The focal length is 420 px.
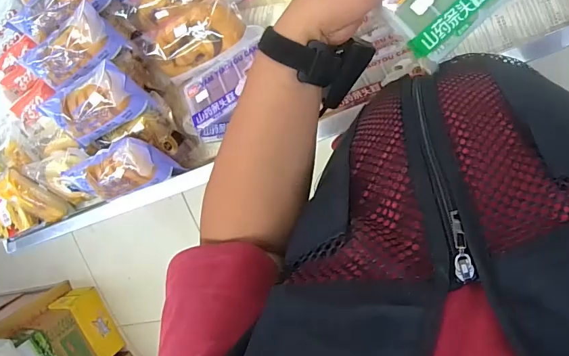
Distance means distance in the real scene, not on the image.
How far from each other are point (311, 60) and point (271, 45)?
1.44 inches

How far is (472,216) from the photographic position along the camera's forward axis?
20.8 centimetres

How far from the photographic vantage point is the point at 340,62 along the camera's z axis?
36.3 cm

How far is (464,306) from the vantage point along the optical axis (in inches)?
7.16

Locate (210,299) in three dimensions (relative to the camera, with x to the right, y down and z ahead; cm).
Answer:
(-5.7, 8.8, 29.1)

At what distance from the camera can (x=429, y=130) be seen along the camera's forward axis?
27.0 cm

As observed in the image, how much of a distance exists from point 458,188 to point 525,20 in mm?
401

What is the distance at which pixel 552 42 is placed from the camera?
45.3 cm

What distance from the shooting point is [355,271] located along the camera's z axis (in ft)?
0.739

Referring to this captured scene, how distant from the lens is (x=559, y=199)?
0.186 m

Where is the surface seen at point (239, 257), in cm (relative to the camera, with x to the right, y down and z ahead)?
(-3.6, 6.2, 31.9)

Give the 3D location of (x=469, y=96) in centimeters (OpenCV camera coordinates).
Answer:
(13.5, -5.8, 28.0)

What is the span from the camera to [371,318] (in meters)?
0.193

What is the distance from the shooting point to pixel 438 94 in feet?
0.974

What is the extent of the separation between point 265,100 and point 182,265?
0.153 m
